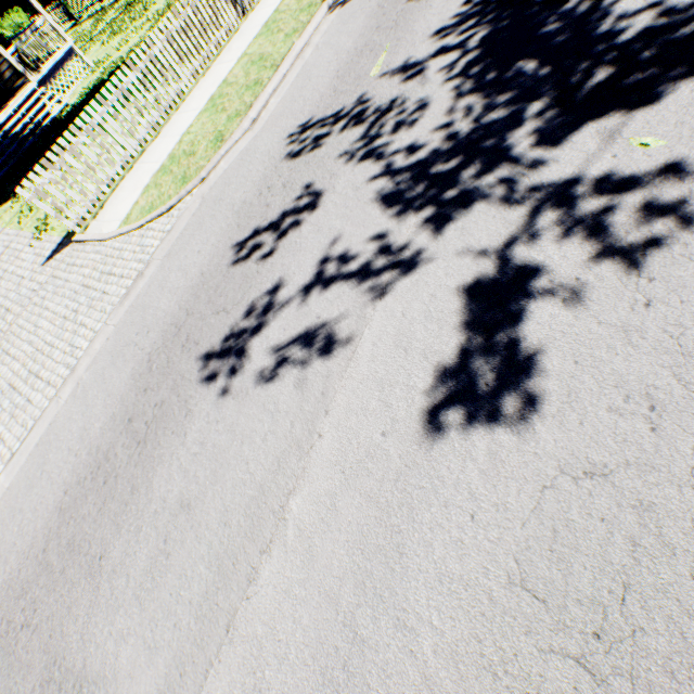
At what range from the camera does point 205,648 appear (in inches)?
116

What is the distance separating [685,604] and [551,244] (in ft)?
9.04

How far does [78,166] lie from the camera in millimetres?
7645

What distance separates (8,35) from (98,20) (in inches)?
512

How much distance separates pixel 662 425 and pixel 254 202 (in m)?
5.68

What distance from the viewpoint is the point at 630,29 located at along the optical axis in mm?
4004

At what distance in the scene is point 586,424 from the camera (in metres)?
2.55

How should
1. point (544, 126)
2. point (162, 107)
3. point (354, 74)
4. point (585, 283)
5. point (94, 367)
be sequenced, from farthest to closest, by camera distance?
point (162, 107) → point (354, 74) → point (94, 367) → point (544, 126) → point (585, 283)

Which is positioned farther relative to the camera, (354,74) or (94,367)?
(354,74)

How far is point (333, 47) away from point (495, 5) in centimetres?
315

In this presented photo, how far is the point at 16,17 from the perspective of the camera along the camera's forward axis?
27.8 meters

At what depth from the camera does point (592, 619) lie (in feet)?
6.93

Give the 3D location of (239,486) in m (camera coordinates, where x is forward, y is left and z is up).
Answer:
(3.48, 1.08, -1.40)

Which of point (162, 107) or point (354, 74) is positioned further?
point (162, 107)

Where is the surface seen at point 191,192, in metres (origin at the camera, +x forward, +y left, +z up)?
(6.65, 2.98, 2.96)

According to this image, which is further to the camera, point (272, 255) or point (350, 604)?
point (272, 255)

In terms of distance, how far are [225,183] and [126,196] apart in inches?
119

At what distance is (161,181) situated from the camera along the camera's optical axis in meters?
7.25

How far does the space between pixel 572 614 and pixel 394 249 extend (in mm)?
3442

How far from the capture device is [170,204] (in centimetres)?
661

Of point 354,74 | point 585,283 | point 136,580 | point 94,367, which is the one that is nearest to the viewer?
point 585,283

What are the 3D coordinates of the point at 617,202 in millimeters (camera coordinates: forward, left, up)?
(3188, -2485, 1330)

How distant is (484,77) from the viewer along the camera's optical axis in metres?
4.68
